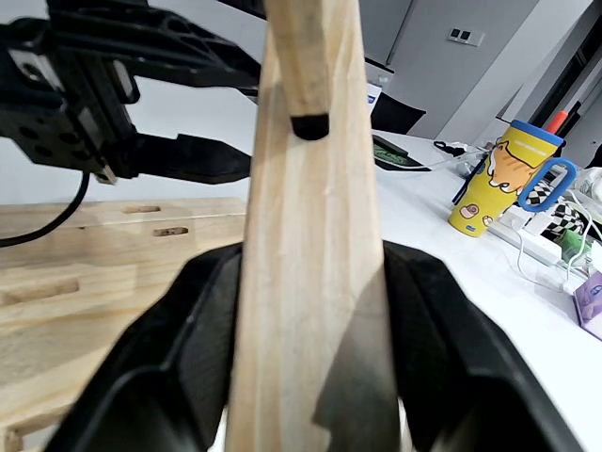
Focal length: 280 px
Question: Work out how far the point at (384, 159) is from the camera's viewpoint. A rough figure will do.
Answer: About 33 in.

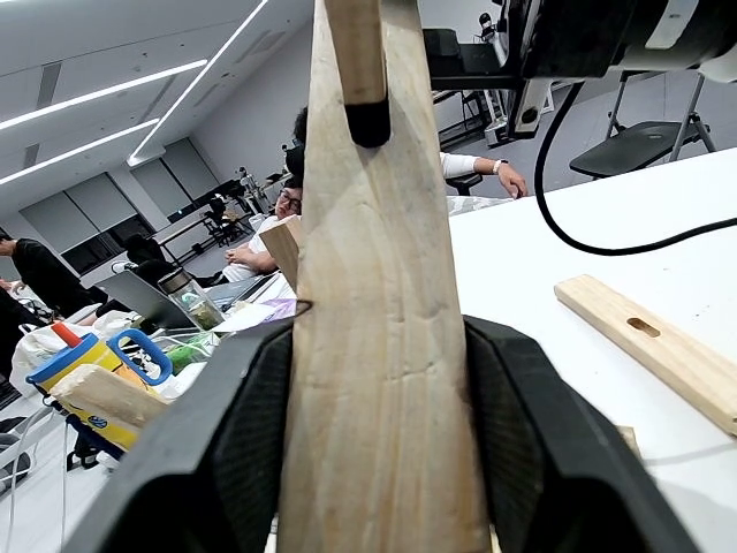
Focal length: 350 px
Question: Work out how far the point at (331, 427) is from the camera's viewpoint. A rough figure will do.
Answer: About 3 in.

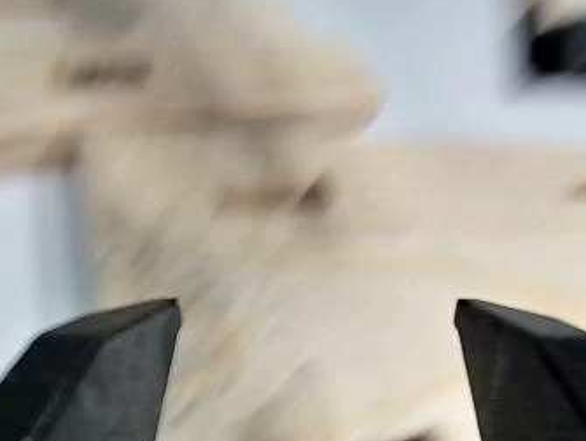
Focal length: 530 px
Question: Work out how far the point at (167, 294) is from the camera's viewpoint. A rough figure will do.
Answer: About 5 in.

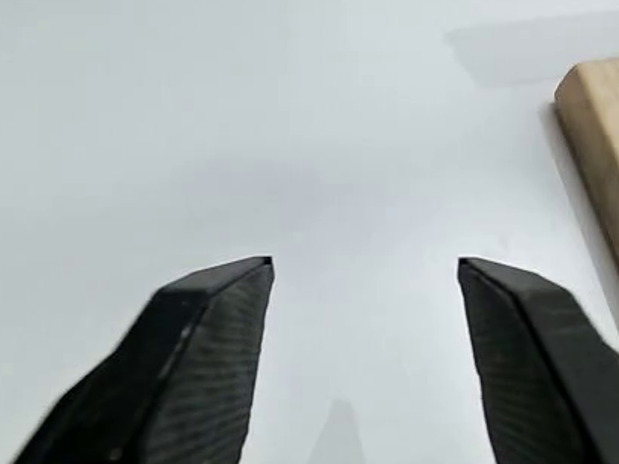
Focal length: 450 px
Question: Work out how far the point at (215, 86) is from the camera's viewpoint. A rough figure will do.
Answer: About 8 in.

